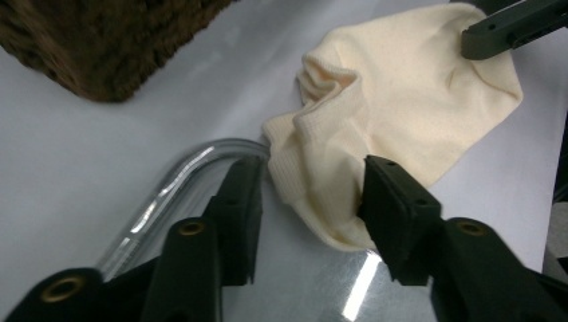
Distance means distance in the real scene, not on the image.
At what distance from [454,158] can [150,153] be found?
147 millimetres

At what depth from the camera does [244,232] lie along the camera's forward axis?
0.219 feet

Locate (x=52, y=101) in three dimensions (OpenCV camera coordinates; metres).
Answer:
(-0.083, -0.022, 0.104)

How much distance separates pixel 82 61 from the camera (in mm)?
80

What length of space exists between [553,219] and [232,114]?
0.230 meters

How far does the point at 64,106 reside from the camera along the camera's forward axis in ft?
0.344

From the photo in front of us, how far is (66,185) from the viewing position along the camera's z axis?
0.098 m

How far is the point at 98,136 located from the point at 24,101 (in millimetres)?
26

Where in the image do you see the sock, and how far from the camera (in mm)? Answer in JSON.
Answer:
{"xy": [374, 121], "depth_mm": 125}

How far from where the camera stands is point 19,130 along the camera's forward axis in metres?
0.098

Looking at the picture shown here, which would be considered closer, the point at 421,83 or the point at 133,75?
the point at 133,75

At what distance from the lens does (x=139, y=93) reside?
4.54 inches

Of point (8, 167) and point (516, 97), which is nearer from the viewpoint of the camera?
point (8, 167)

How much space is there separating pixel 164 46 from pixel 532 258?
0.728ft

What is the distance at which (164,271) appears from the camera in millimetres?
55

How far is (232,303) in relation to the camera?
106 millimetres

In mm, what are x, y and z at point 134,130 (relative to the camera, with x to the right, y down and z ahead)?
(-57, -12, 111)

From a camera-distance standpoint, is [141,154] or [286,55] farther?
[286,55]
